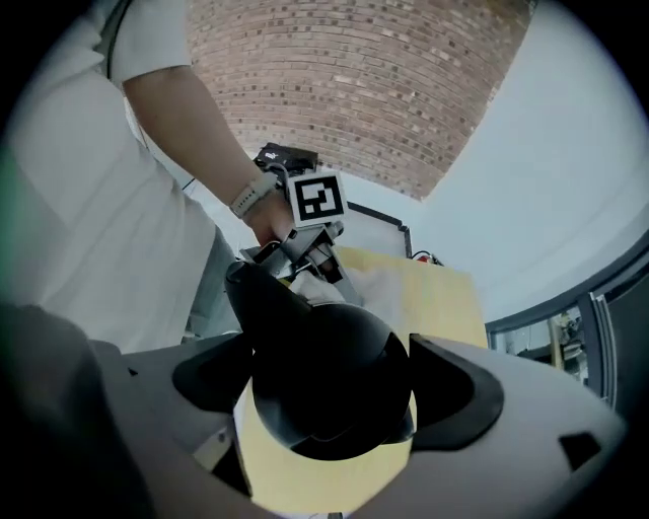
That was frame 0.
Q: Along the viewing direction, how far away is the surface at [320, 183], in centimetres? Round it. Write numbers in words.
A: seventeen centimetres
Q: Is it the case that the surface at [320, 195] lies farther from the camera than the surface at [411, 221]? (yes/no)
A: no
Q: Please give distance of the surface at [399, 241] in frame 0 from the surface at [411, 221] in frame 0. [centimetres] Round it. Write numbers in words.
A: twenty-five centimetres
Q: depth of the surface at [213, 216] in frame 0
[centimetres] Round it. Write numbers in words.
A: one hundred twenty-seven centimetres
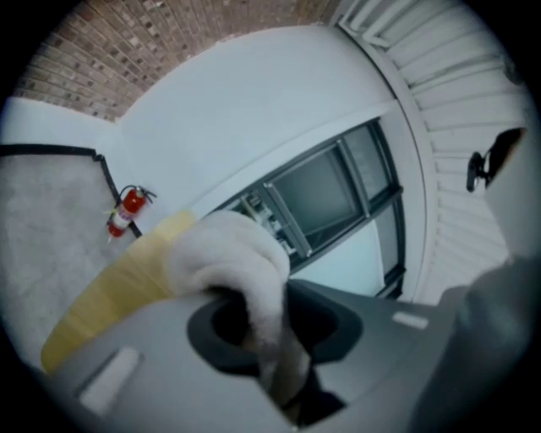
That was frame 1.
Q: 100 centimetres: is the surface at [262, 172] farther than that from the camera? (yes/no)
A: no
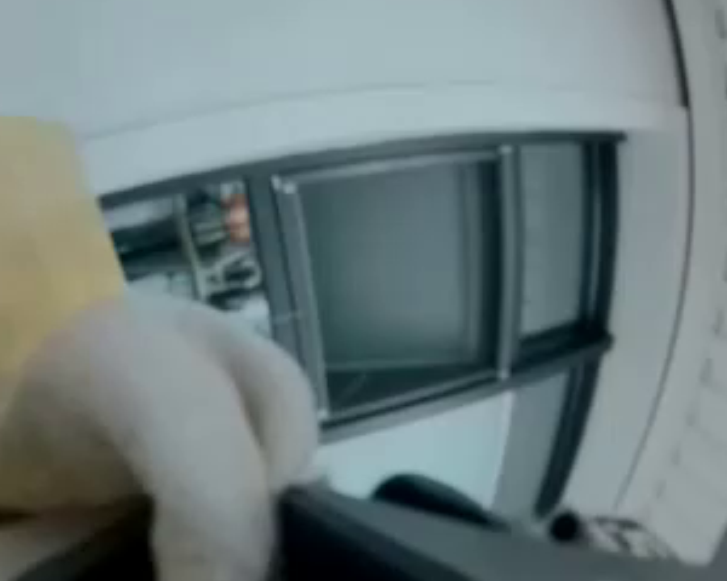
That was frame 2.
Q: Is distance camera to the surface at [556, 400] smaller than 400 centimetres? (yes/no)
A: yes
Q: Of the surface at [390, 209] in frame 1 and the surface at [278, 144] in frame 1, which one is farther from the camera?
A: the surface at [390, 209] in frame 1
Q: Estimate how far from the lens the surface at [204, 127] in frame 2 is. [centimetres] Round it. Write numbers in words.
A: sixty-five centimetres
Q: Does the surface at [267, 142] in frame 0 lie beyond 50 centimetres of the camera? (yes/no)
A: yes
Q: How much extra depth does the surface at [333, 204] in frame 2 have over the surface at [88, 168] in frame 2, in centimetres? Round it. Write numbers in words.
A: fifty-eight centimetres
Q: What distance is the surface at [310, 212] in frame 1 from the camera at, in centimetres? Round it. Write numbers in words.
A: one hundred twenty centimetres
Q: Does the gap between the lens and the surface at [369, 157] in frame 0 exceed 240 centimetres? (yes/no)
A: no
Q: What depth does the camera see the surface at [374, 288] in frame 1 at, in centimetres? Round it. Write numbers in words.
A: one hundred fifty-six centimetres
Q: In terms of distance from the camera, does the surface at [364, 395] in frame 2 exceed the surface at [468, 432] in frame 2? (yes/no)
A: no
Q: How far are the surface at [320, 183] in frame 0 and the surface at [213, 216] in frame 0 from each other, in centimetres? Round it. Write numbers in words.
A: one hundred fifty-seven centimetres
